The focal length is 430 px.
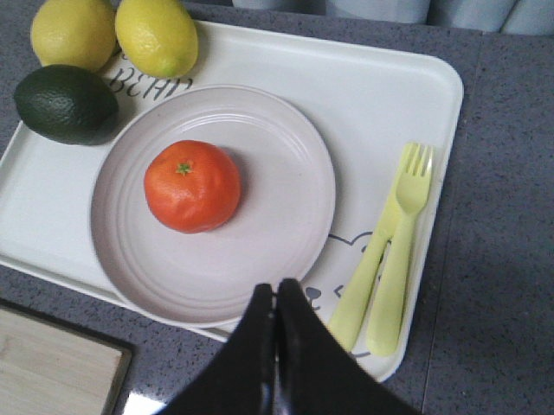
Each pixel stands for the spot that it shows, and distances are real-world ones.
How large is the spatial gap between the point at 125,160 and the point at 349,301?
0.22 meters

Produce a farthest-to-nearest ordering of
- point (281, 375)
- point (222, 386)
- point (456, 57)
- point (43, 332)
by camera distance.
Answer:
point (456, 57), point (43, 332), point (281, 375), point (222, 386)

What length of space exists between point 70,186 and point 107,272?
0.11 m

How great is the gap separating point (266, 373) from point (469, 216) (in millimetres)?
293

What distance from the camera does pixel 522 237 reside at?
0.31 m

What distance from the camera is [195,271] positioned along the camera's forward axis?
0.34 m

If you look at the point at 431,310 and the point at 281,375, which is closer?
the point at 281,375

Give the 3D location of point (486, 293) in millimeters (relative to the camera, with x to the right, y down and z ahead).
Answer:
(150, 68, 305)

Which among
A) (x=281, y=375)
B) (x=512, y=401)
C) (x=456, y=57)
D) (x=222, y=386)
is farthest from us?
(x=456, y=57)

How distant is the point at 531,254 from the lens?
309 mm

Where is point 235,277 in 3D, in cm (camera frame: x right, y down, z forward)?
(-3.0, 6.3, 33.5)

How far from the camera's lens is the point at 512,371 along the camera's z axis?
28.7 centimetres

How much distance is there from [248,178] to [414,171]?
0.13 m

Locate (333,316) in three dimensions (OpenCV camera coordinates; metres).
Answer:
(0.043, 0.086, 0.308)

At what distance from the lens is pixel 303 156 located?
0.36 meters

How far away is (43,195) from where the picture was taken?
15.26 inches

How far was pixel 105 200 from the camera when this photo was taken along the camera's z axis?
357 mm

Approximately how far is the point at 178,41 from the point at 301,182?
0.16 m

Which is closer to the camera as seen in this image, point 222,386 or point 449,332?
point 222,386

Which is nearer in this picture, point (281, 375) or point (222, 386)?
point (222, 386)

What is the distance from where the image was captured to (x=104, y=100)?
360 millimetres

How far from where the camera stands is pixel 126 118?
0.40 meters

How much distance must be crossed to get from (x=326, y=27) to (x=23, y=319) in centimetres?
35.8
